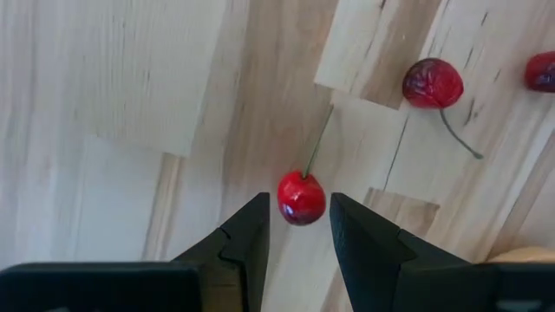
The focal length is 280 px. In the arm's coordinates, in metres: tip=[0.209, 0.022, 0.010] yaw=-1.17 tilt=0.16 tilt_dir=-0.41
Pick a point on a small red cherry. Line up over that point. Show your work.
Small red cherry: at (301, 198)
Spot straight below the gripper: (303, 204)
Error right in the picture: about -0.001 m
Error up in the picture: about 0.003 m
Picture right, in the arm's axes = (cos(yaw), sin(yaw)) = (cos(-1.17), sin(-1.17)) = (0.390, -0.921)
Picture up, in the arm's axes = (-sin(yaw), cos(yaw)) = (0.921, 0.390)
Move = error right * picture right + error up * picture up = -0.001 * (0.390, -0.921) + 0.003 * (0.921, 0.390) = (0.002, 0.002) m
Target = tip + move = (0.209, 0.022) + (0.002, 0.002) = (0.211, 0.024) m
Distance to move = sqrt(0.002^2 + 0.002^2) = 0.003 m
Already lined up (within 0.02 m)? 0.003 < 0.02, so yes
